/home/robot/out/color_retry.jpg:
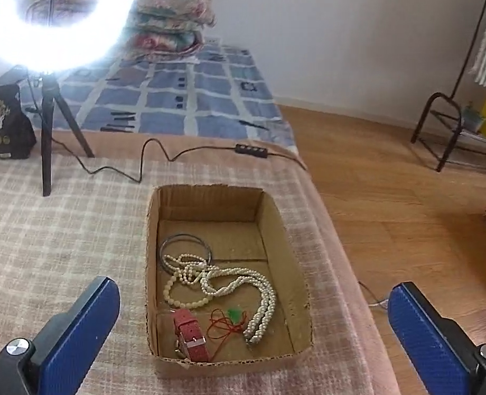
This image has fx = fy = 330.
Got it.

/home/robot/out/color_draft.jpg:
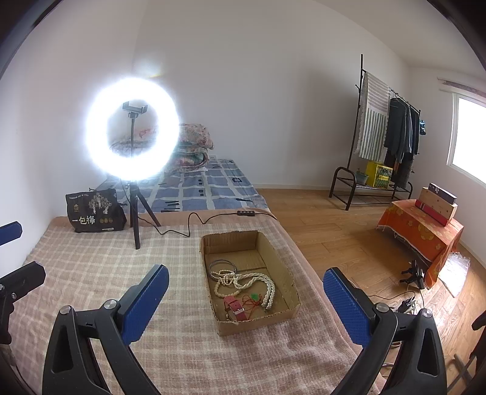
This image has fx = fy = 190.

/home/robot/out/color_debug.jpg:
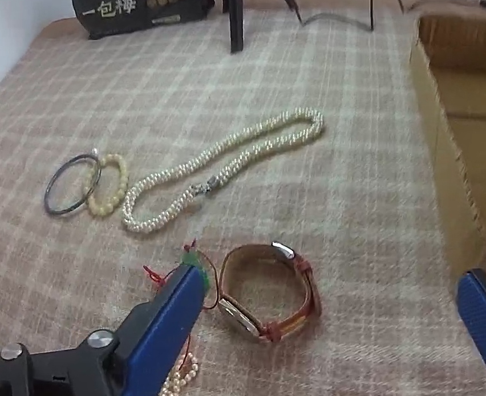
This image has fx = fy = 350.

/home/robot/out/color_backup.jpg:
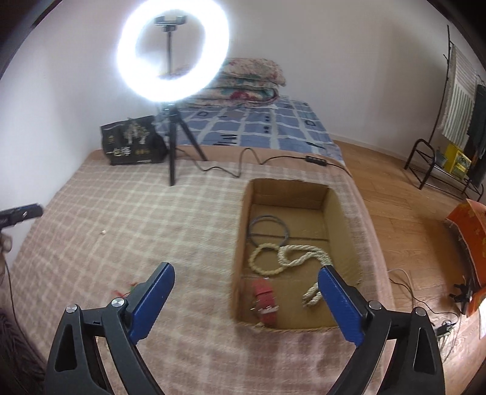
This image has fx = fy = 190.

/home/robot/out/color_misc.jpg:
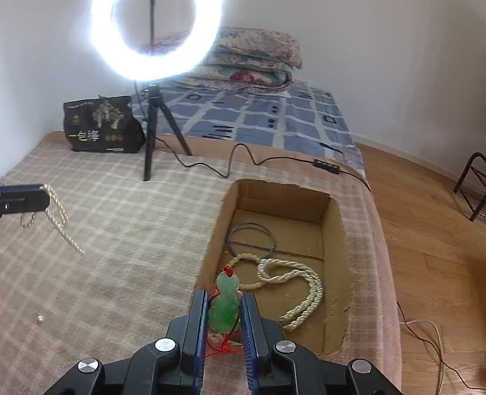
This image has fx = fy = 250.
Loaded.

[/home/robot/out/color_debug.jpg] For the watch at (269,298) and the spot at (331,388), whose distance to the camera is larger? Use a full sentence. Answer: From the camera's viewpoint, the farther of the watch at (269,298) and the spot at (331,388) is the watch at (269,298).
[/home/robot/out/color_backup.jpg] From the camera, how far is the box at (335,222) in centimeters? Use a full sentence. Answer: The box at (335,222) is at a depth of 31.1 cm.
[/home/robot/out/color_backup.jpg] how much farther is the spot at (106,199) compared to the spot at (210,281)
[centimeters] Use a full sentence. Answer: Along the optical axis, the spot at (106,199) lies beyond the spot at (210,281) by 12.7 cm.
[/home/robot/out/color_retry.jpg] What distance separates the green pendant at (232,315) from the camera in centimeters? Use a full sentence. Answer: The distance between the lens and the green pendant at (232,315) is 37.1 cm.
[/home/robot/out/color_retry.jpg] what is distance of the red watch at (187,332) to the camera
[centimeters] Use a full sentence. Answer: The distance from the camera to the red watch at (187,332) comes out to 29.3 cm.
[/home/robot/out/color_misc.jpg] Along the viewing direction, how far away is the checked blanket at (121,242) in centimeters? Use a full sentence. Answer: The camera depth at the checked blanket at (121,242) is 36.4 cm.
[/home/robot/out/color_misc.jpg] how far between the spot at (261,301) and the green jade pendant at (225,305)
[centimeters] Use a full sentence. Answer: The distance from the spot at (261,301) to the green jade pendant at (225,305) is 20.8 cm.
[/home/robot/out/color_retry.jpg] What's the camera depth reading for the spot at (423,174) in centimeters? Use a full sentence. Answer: The distance between the lens and the spot at (423,174) is 152.6 cm.
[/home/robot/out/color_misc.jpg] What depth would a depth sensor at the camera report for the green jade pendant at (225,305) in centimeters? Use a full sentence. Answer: Measured from the camera, the green jade pendant at (225,305) is 11.4 cm away.
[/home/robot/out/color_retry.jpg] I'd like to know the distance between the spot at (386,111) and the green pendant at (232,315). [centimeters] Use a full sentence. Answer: The spot at (386,111) and the green pendant at (232,315) are 195.7 cm apart.
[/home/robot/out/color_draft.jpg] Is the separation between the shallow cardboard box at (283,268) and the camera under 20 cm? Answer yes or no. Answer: no
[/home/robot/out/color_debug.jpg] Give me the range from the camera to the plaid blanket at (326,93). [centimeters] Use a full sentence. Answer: The distance from the camera to the plaid blanket at (326,93) is 31.6 cm.
